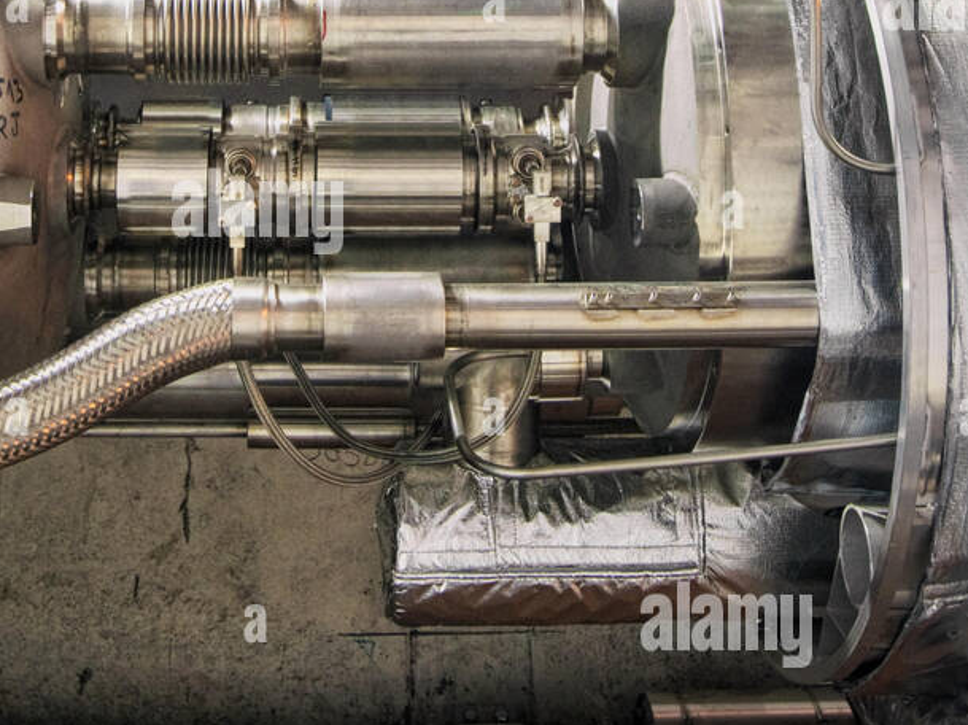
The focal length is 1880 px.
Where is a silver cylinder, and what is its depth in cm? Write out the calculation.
Position in the image: (630, 318)
Edges: (449, 314), (816, 318)
Span in pixels = √((816 − 449)² + (318 − 314)²) = 367 px
True span ≈ 29.5 cm
Depth = focal length × true span / span in pixels = 1880 × 29.5 / 367 = 151.1 cm
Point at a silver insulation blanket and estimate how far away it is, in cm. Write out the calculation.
Position in the image: (588, 546)
Edges: (390, 549), (833, 538)
Span in pixels = √((833 − 390)² + (549 − 538)²) = 443 px
True span ≈ 43.3 cm
Depth = focal length × true span / span in pixels = 1880 × 43.3 / 443 = 183.8 cm
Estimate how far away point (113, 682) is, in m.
2.46
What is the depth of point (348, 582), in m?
2.45
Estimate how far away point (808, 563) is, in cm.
181.3
